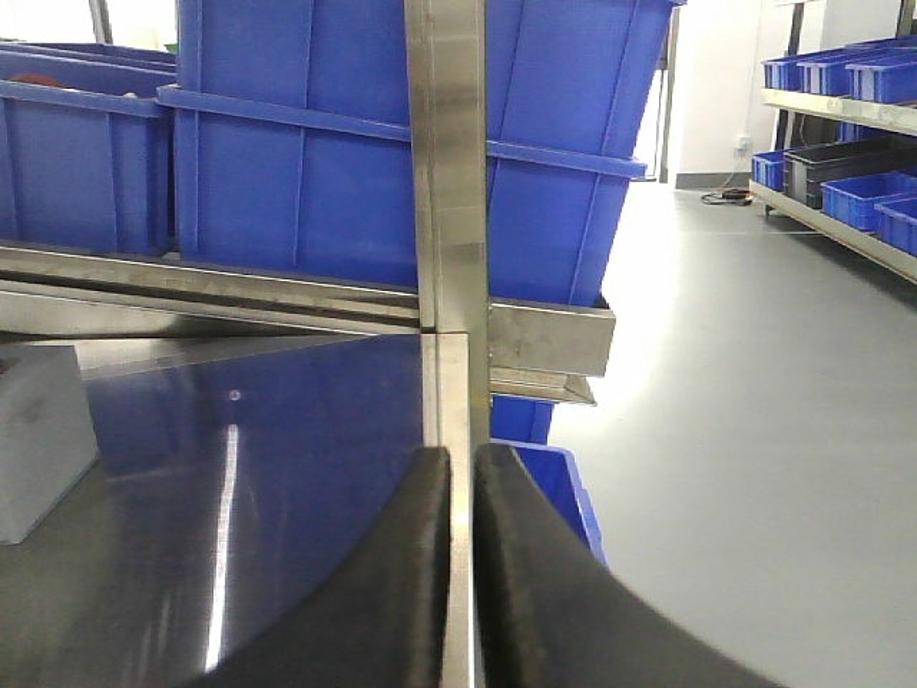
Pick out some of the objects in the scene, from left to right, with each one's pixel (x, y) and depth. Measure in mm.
gray box: [47, 439]; 410 mm
blue plastic bin: [88, 168]; 711 mm
blue plastic bin: [262, 185]; 713 mm
blue plastic bin: [555, 472]; 1262 mm
blue plastic bin: [569, 75]; 673 mm
blue plastic bin: [853, 201]; 3200 mm
blue plastic bin: [897, 218]; 2902 mm

